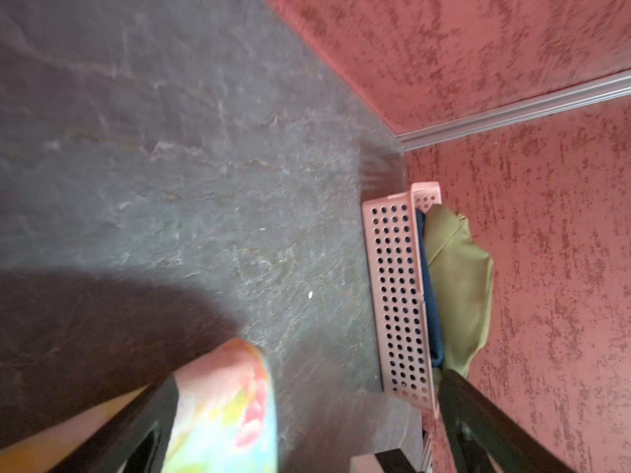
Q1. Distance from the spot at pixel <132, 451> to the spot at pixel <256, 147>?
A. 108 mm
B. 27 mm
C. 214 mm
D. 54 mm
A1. C

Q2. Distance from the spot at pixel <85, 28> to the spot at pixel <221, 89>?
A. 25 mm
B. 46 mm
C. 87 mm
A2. C

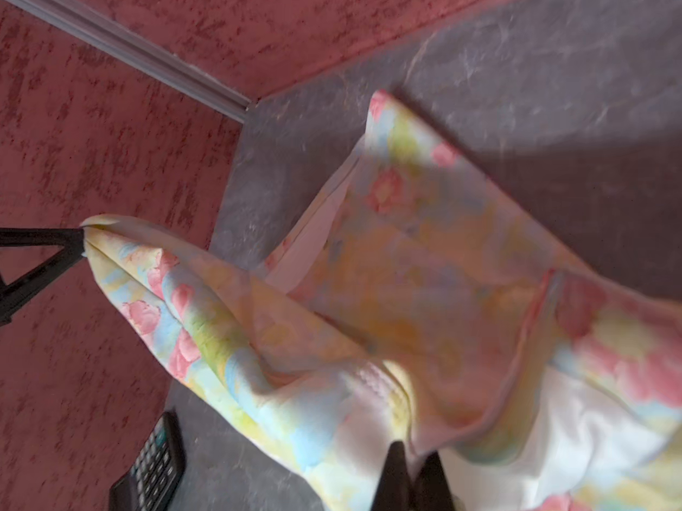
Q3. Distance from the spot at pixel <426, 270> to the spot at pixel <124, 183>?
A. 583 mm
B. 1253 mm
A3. A

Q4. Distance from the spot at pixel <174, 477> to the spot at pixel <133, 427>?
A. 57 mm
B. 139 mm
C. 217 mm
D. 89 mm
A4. C

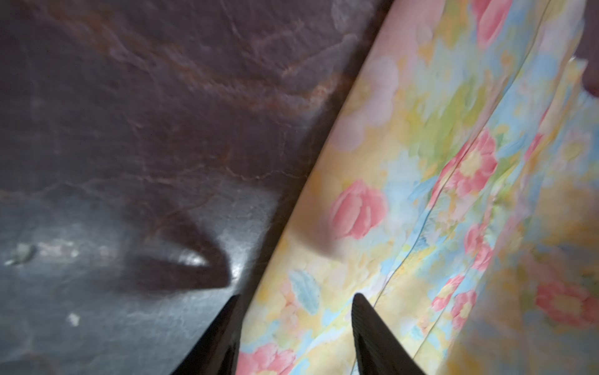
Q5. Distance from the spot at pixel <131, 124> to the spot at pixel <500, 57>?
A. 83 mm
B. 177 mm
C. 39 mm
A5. B

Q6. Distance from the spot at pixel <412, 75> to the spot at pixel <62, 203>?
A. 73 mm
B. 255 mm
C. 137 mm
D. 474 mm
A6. C

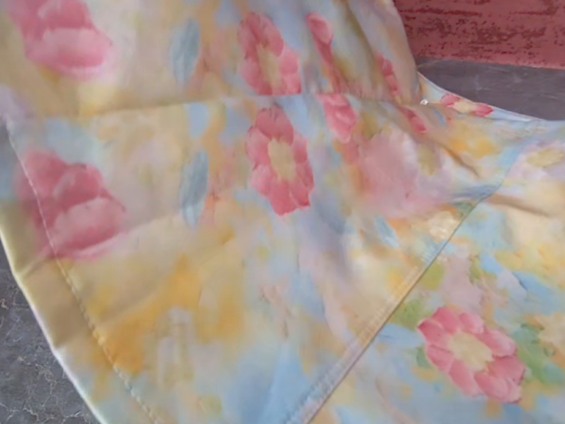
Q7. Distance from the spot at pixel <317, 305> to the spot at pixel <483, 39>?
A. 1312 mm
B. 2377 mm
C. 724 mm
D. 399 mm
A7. D

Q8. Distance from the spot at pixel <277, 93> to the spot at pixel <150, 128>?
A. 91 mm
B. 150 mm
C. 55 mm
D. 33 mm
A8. A

